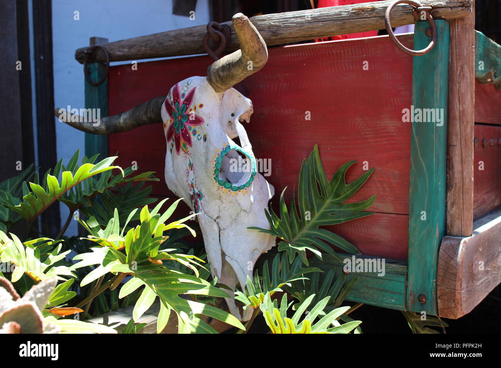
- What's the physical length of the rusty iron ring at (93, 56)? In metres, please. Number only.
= 0.11
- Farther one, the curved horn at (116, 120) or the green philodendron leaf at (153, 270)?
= curved horn
